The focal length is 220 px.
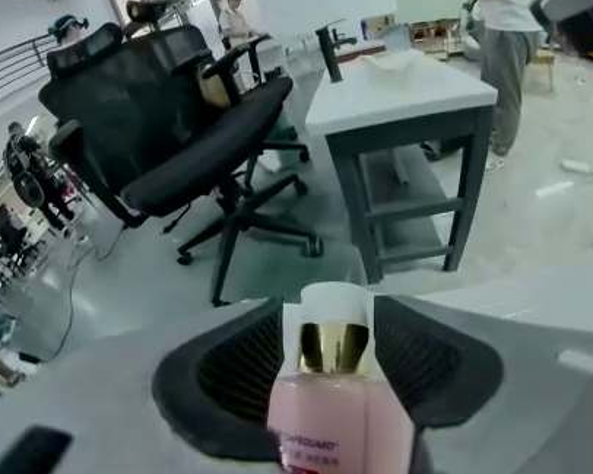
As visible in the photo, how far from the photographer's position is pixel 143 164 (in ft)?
2.450

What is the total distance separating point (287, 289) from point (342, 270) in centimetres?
19.7

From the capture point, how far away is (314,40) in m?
2.779

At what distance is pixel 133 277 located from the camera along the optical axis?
113.6 centimetres

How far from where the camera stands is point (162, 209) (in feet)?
1.439

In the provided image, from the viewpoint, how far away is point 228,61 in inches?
23.86

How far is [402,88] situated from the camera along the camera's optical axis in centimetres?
39.9

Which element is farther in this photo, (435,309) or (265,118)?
(265,118)

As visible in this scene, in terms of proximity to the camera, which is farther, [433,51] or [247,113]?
[433,51]

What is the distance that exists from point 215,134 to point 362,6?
413.8 centimetres

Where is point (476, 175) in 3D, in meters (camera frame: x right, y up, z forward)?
(0.470, 0.142, 0.446)

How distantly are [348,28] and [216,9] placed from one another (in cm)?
261.6

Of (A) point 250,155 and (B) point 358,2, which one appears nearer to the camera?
(A) point 250,155

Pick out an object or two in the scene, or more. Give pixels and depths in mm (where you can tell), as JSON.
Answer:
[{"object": "pink bottle", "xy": [342, 436]}, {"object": "black office chair", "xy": [176, 136], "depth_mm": 827}, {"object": "table", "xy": [402, 101], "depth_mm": 354}]

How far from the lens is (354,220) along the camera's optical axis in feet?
2.111

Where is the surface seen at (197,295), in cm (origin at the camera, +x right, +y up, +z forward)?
(-40.2, -24.7, 89.7)

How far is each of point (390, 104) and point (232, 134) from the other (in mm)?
381

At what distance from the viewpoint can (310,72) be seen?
323.1cm
